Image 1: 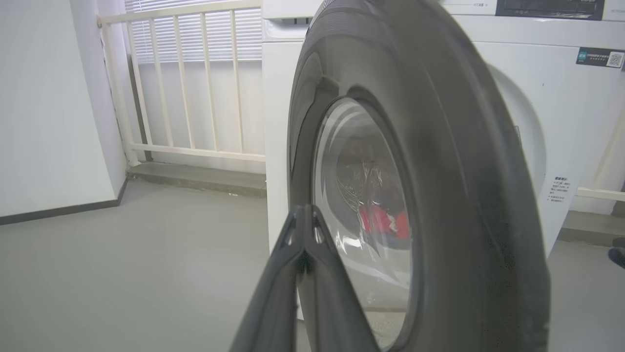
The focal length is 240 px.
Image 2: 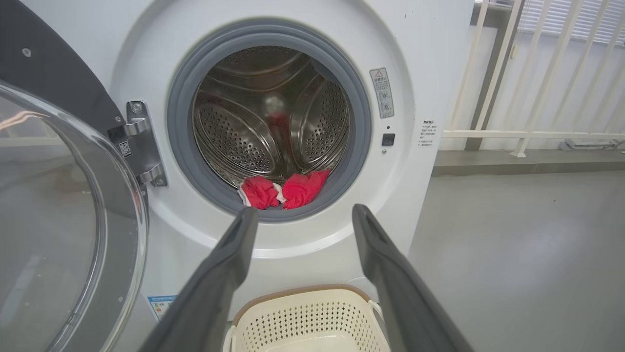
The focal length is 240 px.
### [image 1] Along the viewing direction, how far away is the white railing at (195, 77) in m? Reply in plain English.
Seen from the camera, the white railing at (195, 77) lies at a depth of 1.54 meters.

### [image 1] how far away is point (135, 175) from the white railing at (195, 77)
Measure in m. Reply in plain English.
In the real scene, the white railing at (195, 77) and point (135, 175) are separated by 0.95 meters, point to point.

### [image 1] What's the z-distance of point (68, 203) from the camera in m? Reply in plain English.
The camera sees point (68, 203) at a depth of 1.33 meters.

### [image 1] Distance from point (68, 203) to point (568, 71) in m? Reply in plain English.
The actual distance between point (568, 71) and point (68, 203) is close to 2.12 meters.

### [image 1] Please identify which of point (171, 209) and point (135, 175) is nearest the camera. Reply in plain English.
Looking at point (171, 209) and point (135, 175), the camera sits closer to point (171, 209).

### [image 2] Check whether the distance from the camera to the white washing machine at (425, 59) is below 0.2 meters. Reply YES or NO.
NO

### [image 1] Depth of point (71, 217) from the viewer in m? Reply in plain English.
Point (71, 217) lies at roughly 1.32 meters from the camera.

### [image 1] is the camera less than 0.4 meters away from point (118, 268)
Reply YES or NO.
NO

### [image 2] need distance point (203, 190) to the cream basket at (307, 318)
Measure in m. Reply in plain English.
The segment joining point (203, 190) and the cream basket at (307, 318) has a length of 0.39 meters.

